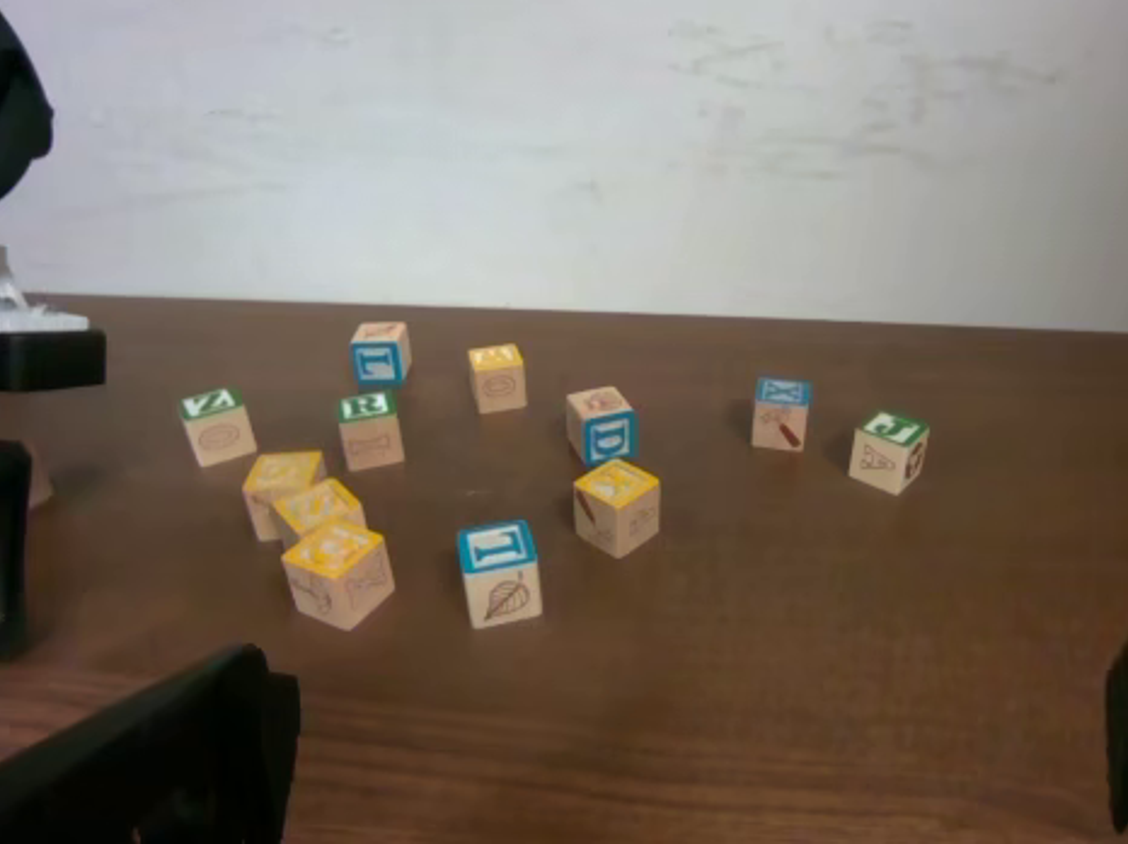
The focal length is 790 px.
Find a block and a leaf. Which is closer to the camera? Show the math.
Block: at (616, 494), depth: about 36.4 cm
Leaf: at (509, 593), depth: about 32.9 cm
Comparison: 32.9 < 36.4
Closer to the camera: leaf
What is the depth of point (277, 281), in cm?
63.8
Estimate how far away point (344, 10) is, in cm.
53.3
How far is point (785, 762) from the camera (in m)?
0.28
